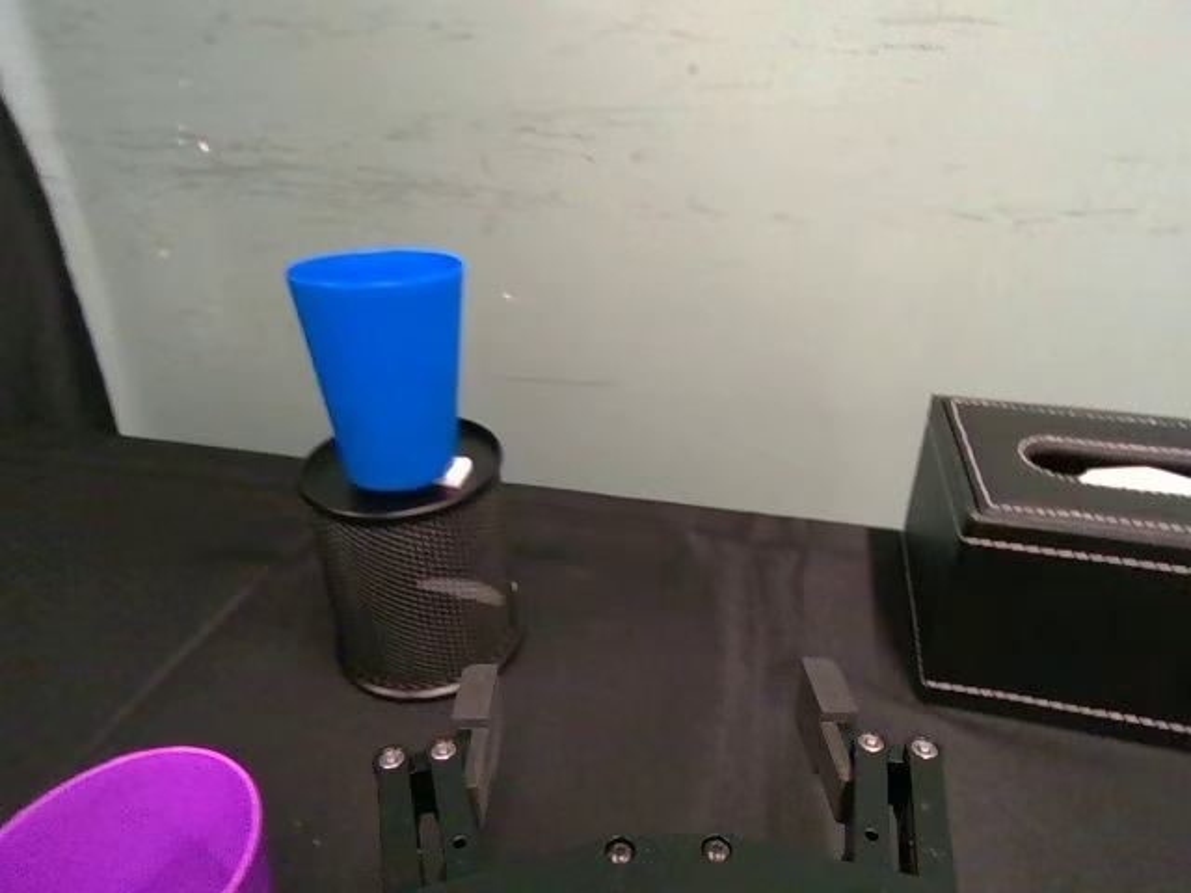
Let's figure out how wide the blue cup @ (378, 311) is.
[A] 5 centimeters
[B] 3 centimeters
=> [A] 5 centimeters
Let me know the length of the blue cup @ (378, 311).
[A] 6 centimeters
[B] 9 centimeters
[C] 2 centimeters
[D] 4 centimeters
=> [B] 9 centimeters
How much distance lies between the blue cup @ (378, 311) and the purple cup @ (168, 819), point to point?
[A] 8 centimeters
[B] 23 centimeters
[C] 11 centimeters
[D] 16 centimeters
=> [D] 16 centimeters
